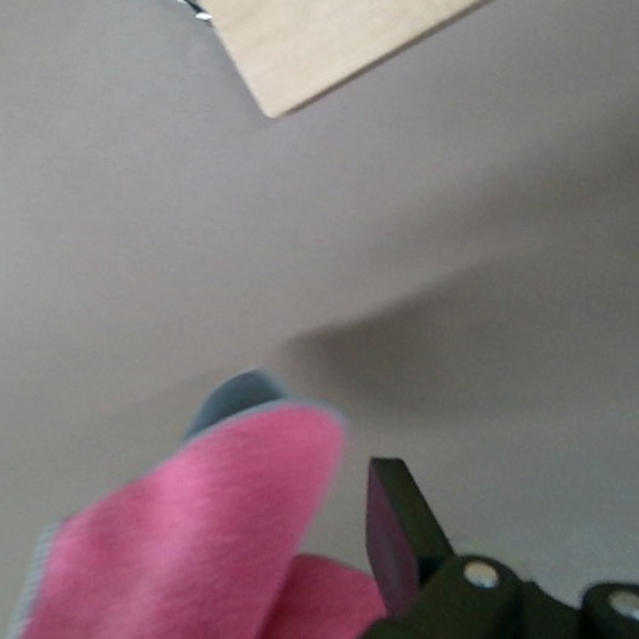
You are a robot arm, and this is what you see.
(1) What forward advance puts the fingertips level with the pink cloth near x=183, y=557?
Solution: Roughly 3.3 cm.
(2) in gripper frame, up/down to the pink cloth near x=183, y=557?
Solution: The pink cloth near x=183, y=557 is 4.3 cm down.
